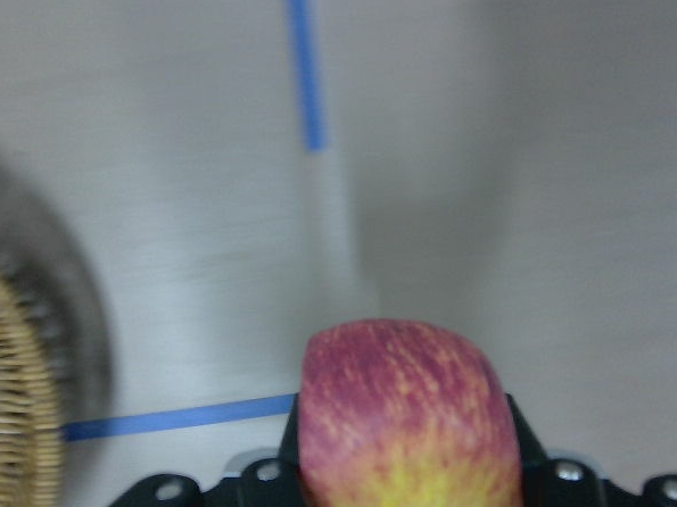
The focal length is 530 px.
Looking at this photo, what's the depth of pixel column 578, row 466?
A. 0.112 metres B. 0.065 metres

A. 0.112 metres

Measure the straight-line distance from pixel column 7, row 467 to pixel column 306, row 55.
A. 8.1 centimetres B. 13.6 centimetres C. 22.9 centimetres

C. 22.9 centimetres

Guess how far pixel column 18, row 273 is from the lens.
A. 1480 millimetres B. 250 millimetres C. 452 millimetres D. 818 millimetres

B. 250 millimetres

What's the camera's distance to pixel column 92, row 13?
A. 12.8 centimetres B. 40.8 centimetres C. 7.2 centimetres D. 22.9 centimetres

D. 22.9 centimetres

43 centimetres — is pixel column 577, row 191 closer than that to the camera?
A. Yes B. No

A. Yes

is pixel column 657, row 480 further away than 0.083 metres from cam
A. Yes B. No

A. Yes

